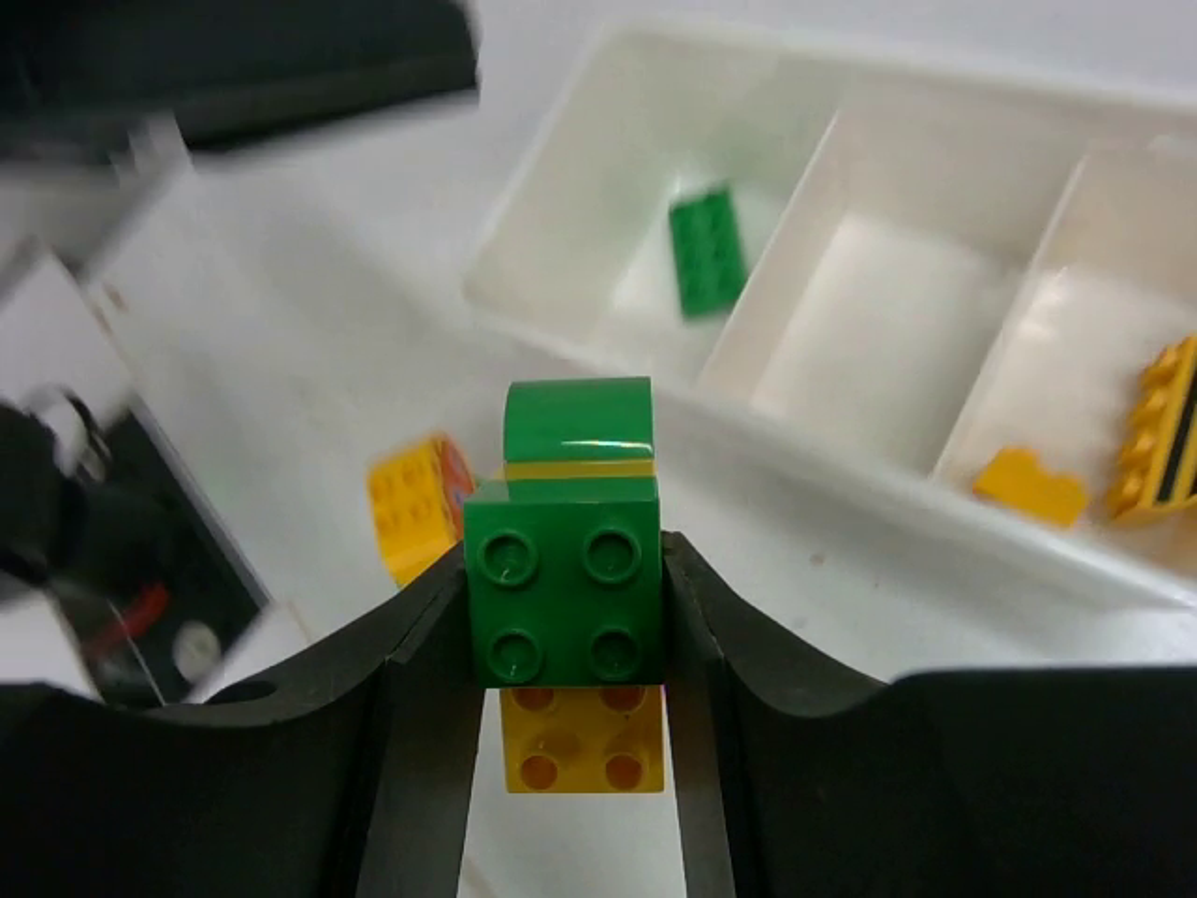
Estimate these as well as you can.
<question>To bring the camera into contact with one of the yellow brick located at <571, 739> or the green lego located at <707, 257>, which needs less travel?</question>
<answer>the yellow brick</answer>
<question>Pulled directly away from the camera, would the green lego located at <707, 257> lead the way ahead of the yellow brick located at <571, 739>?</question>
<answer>yes</answer>
